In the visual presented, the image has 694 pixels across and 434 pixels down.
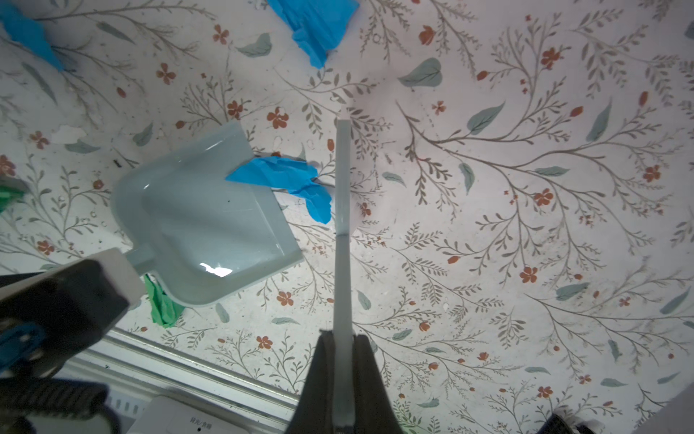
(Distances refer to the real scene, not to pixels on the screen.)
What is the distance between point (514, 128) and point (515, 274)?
13.4cm

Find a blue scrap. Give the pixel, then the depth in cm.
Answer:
(285, 180), 21.7 cm

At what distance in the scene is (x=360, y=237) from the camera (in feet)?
0.773

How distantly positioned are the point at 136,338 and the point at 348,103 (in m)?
0.340

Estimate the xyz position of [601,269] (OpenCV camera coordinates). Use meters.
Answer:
(0.256, 0.055, 0.241)

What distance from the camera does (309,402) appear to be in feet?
0.206

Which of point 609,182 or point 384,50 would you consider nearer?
point 384,50

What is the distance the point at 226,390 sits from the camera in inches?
11.89

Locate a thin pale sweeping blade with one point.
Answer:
[343, 225]

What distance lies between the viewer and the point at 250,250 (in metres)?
0.242

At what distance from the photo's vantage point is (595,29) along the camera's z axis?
0.180 m

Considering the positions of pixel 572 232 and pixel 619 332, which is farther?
pixel 619 332

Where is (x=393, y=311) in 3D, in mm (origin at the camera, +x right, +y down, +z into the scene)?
(52, 101, 261)

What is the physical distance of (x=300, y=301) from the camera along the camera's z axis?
10.22 inches

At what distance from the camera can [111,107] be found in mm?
203

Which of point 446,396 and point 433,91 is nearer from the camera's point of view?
point 433,91

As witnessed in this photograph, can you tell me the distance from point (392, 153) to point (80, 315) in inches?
8.18

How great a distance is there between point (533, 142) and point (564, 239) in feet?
0.322

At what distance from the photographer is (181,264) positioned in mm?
238
